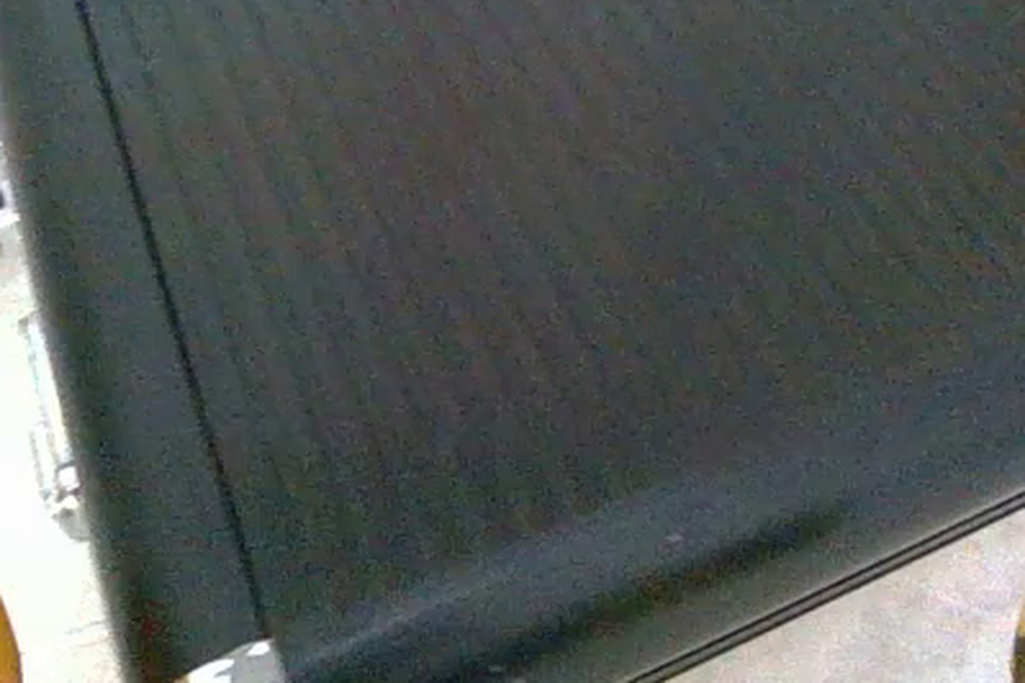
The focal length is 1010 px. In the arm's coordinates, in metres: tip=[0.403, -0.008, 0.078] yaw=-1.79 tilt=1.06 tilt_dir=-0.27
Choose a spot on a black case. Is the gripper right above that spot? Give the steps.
Black case: pixel (651, 121)
Going straight down, the gripper lands at: (513, 639)
Error right in the picture ≈ 0.018 m
Error up in the picture ≈ 0.059 m
Picture right, in the arm's axes = (cos(yaw), sin(yaw)) = (cos(-1.79), sin(-1.79)) = (-0.217, -0.976)
Picture up, in the arm's axes = (-sin(yaw), cos(yaw)) = (0.976, -0.217)
Move = error right × picture right + error up × picture up = 0.018 × (-0.217, -0.976) + 0.059 × (0.976, -0.217) = (0.054, -0.030) m
New position = tip + move = (0.403, -0.008) + (0.054, -0.030) = (0.457, -0.038) m
Length of the move = √(0.054² + (-0.030)²) = 0.062 m
Lined up (within 0.02 m)? 0.062 ≥ 0.02, so no
